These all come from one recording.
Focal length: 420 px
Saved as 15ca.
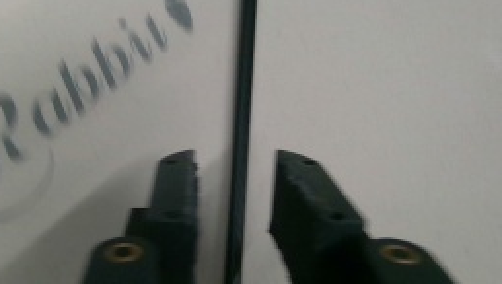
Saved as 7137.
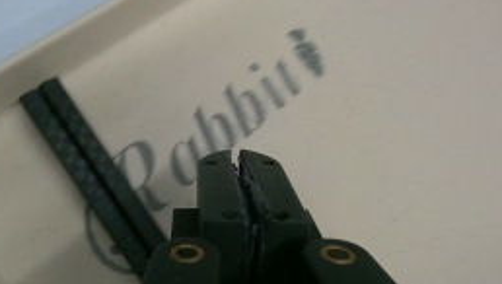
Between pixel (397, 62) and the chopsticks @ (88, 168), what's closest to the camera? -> the chopsticks @ (88, 168)
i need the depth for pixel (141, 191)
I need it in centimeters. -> 12 cm
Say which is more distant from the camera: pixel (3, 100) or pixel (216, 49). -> pixel (216, 49)
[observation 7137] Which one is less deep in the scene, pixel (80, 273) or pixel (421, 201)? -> pixel (80, 273)
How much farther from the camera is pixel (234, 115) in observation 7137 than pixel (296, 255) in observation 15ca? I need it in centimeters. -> 5 cm
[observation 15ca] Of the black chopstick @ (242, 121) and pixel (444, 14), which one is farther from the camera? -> pixel (444, 14)
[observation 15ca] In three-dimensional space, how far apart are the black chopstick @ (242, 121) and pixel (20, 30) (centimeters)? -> 8 cm
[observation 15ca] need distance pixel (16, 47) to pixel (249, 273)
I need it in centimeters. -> 10 cm
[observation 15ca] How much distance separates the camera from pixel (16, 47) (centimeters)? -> 13 cm
